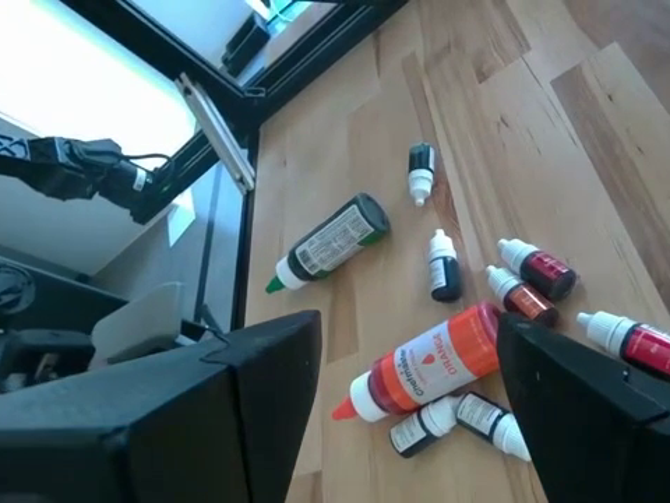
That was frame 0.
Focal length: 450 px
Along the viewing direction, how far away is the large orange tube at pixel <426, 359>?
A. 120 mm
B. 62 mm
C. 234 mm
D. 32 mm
C
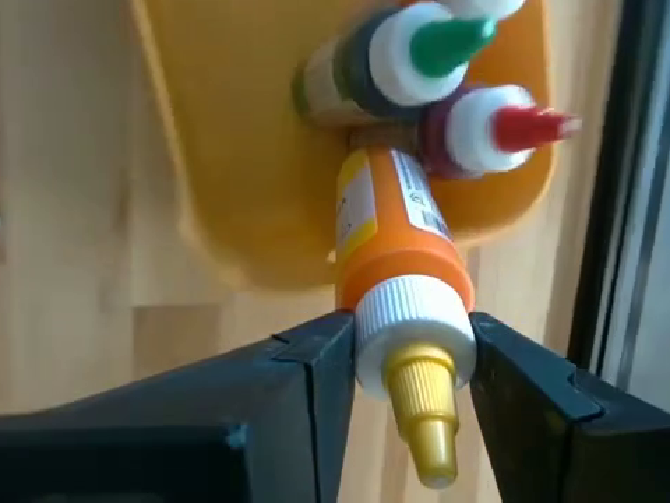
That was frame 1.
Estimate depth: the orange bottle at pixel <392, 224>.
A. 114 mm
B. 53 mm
A
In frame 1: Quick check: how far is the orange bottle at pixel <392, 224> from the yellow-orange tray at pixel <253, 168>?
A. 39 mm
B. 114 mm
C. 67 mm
B
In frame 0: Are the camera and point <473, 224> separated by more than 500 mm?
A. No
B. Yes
A
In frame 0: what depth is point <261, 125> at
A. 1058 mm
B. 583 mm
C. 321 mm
B
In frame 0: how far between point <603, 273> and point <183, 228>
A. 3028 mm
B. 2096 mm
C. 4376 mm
A
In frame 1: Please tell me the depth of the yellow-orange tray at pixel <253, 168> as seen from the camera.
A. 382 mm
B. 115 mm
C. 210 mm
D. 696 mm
C
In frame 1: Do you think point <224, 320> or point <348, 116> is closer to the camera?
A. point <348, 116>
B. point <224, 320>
A
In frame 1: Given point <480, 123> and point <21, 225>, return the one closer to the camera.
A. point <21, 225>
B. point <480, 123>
B
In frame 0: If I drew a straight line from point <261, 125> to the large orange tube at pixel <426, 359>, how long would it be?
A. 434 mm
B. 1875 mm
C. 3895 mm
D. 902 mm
A
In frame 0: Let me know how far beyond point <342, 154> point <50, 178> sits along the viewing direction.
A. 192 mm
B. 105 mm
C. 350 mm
A
